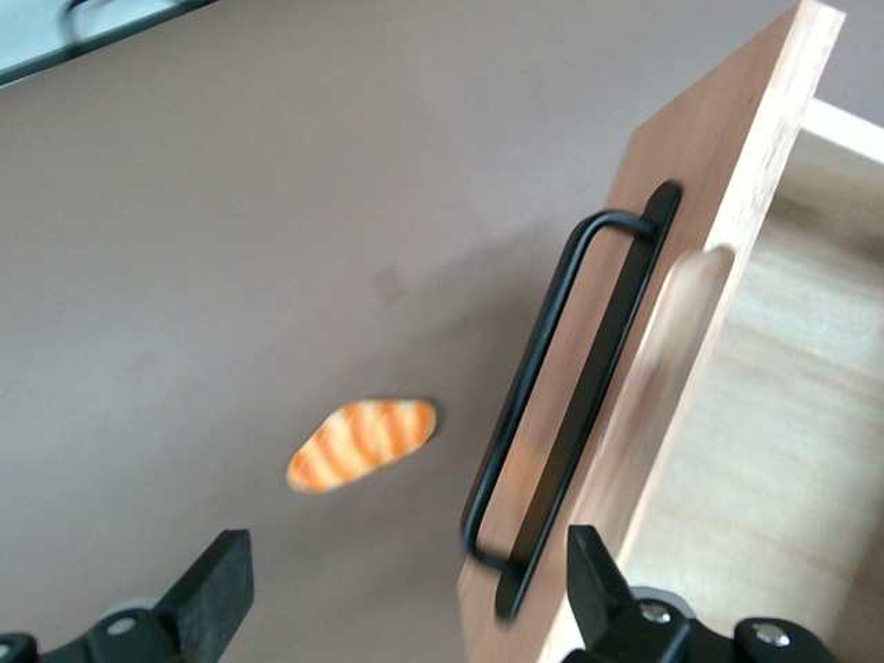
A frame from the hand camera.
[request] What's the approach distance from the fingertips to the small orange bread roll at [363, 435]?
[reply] Still 27.8 centimetres.
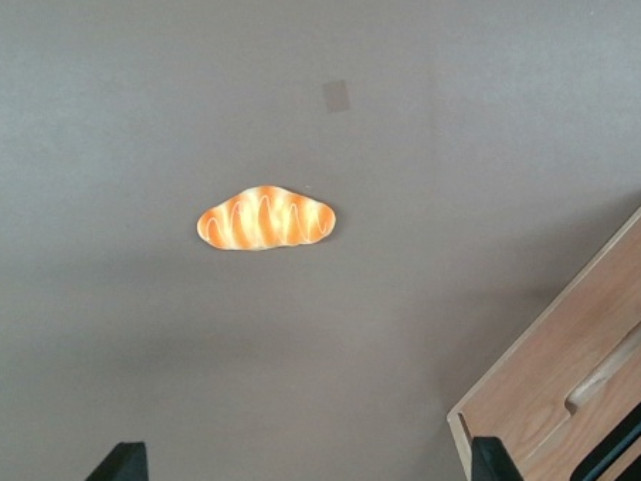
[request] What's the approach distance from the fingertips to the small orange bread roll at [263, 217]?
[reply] Still 36.9 centimetres.
